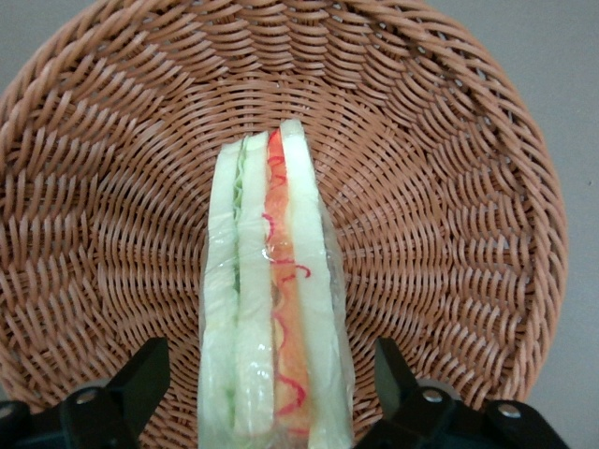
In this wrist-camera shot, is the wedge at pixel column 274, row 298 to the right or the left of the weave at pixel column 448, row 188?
left
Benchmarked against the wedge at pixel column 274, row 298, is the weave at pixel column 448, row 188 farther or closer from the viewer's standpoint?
farther
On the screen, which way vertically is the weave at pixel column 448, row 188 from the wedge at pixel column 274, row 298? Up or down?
up
